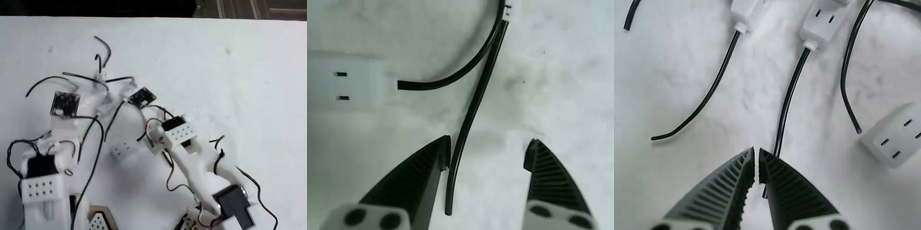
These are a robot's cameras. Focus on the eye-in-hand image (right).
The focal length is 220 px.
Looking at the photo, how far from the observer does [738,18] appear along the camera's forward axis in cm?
16.6

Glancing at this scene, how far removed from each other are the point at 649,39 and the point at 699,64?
53 mm

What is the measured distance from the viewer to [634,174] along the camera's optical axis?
0.634 feet

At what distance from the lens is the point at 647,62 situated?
0.20m

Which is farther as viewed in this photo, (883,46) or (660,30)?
(660,30)

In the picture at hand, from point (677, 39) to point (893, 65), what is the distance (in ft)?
0.59

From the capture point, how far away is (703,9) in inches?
7.52

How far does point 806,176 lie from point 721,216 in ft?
0.36

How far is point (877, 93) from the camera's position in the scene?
170mm

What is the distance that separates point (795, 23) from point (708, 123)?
11.1 cm

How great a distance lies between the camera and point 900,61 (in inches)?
6.64

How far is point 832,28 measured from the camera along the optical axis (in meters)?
0.16

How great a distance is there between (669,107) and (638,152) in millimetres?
49

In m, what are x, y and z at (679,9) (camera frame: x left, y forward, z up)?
(0.074, 0.194, 0.091)

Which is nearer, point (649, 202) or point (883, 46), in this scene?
point (883, 46)

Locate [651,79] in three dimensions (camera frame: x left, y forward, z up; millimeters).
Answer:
(99, 195, 30)

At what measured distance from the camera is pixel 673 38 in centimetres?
19.3

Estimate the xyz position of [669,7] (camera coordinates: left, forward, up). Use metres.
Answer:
(0.083, 0.195, 0.093)

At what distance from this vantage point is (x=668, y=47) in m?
0.19

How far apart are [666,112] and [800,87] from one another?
0.385 ft
